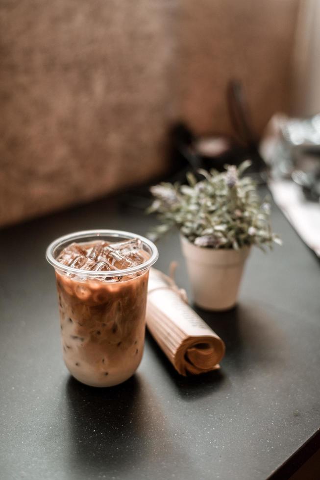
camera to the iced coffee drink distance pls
22.1 inches
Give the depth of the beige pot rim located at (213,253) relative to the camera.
27.0 inches
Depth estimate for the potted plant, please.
26.5 inches
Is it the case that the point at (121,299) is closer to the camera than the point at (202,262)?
yes
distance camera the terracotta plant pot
27.6 inches
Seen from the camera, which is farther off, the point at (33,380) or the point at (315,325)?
the point at (315,325)
